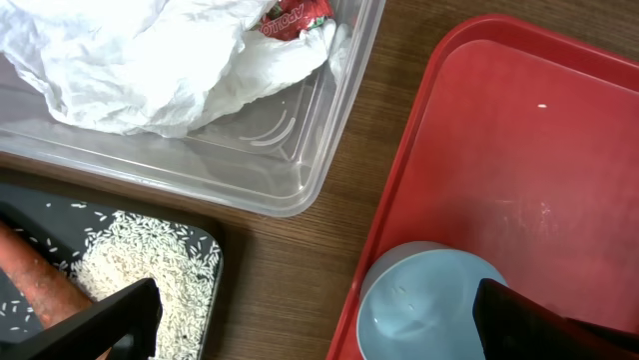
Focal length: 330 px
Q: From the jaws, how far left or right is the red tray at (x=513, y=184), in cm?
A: right: 16.2 cm
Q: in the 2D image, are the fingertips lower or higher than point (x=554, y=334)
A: higher
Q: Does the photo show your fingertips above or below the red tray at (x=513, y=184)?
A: below
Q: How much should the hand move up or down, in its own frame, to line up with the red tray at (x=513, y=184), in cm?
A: down: 4.9 cm
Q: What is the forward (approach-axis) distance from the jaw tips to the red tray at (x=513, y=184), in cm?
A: around 17.0 cm
